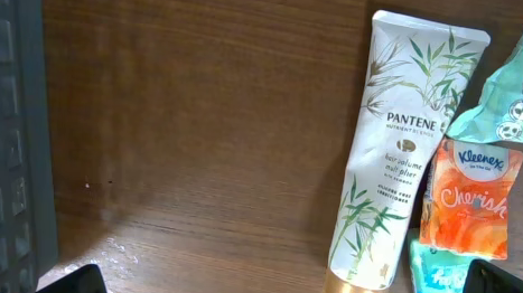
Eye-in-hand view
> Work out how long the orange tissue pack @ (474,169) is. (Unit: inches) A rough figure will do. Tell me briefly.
The true length of the orange tissue pack @ (474,169), not its pixel size, is 3in.
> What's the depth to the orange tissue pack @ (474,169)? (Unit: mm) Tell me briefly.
Along the camera's viewing axis, the orange tissue pack @ (474,169) is 239mm out.
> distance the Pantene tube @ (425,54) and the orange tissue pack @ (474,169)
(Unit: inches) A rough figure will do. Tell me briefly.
The distance separating the Pantene tube @ (425,54) and the orange tissue pack @ (474,169) is roughly 3in.
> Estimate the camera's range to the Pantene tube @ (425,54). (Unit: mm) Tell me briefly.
The Pantene tube @ (425,54) lies at roughly 234mm from the camera.
